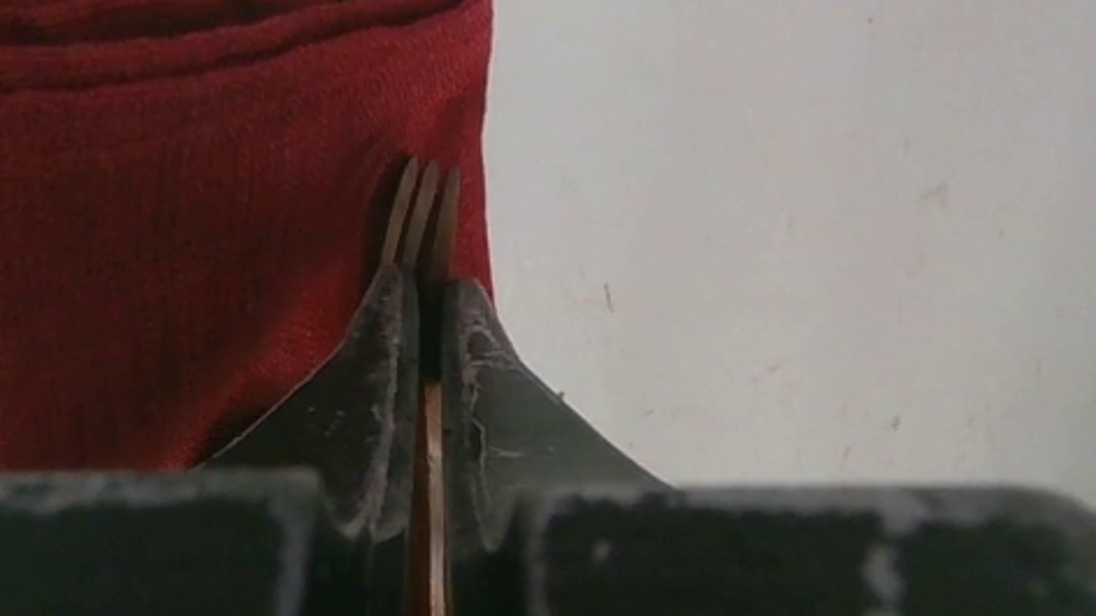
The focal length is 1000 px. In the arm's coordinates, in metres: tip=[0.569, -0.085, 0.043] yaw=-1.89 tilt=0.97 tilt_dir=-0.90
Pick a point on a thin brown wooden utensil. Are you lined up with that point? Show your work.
Thin brown wooden utensil: pixel (416, 210)
Going straight down, the gripper lands at: (338, 267)
Gap right in the picture ≈ -0.005 m, ignoring height (the point only appears right of the landing spot because of the viewpoint)
Gap up in the picture ≈ 0.014 m
Picture right, in the arm's axes = (cos(yaw), sin(yaw)) = (cos(-1.89), sin(-1.89)) = (-0.314, -0.949)
Picture up, in the arm's axes = (-sin(yaw), cos(yaw)) = (0.949, -0.314)
Move = gap right * picture right + gap up * picture up = -0.005 * (-0.314, -0.949) + 0.014 * (0.949, -0.314) = (0.015, 0.000) m
Goal = tip + move = (0.569, -0.085) + (0.015, 0.000) = (0.584, -0.085) m
Distance to move = sqrt(0.015^2 + 0.000^2) = 0.015 m
Lined up (within 0.02 m)? 0.015 < 0.02, so yes
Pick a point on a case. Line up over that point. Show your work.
Case: pixel (156, 221)
Going straight down, the gripper lands at: (338, 267)
Gap right in the picture ≈ -0.042 m
Gap up in the picture ≈ 0.016 m
Picture right, in the arm's axes = (cos(yaw), sin(yaw)) = (cos(-1.89), sin(-1.89)) = (-0.314, -0.949)
Picture up, in the arm's axes = (-sin(yaw), cos(yaw)) = (0.949, -0.314)
Move = gap right * picture right + gap up * picture up = -0.042 * (-0.314, -0.949) + 0.016 * (0.949, -0.314) = (0.028, 0.035) m
Goal = tip + move = (0.569, -0.085) + (0.028, 0.035) = (0.597, -0.050) m
Distance to move = sqrt(0.028^2 + 0.035^2) = 0.045 m
Lined up before the move (within 0.02 m)? 0.045 >= 0.02, so no
